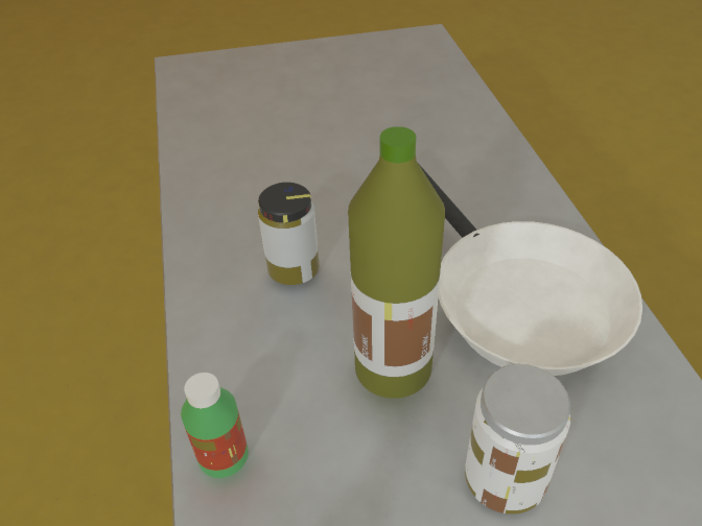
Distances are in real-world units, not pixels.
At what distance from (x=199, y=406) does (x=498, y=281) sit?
0.421m

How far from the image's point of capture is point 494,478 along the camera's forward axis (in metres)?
0.600

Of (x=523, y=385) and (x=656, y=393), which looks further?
(x=656, y=393)

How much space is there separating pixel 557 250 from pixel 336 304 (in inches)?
11.68

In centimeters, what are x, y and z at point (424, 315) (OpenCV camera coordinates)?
(7.2, 5.2, 65.7)

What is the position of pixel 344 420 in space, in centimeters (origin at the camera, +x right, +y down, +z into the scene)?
(-0.7, 16.8, 72.2)

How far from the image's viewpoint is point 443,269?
32.34 inches

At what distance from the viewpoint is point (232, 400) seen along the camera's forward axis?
2.099 ft

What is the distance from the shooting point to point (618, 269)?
32.06 inches

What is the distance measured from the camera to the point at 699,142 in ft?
7.664

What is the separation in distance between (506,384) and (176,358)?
1.301 feet

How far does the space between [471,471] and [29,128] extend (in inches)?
93.38

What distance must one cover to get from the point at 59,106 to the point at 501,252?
7.365 feet

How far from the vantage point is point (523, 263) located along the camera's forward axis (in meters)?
0.877

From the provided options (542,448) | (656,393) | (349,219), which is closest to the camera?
(542,448)

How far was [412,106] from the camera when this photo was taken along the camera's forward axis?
3.829 feet

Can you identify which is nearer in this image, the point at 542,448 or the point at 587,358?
the point at 542,448

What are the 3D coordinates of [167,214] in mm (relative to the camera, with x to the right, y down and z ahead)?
(-262, -69, 977)

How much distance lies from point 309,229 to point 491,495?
0.368m

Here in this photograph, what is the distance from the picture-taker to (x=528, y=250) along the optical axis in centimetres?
88.1

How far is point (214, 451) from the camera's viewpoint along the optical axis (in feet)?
2.113

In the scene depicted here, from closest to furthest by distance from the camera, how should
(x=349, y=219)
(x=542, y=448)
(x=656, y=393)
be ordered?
(x=542, y=448) → (x=349, y=219) → (x=656, y=393)
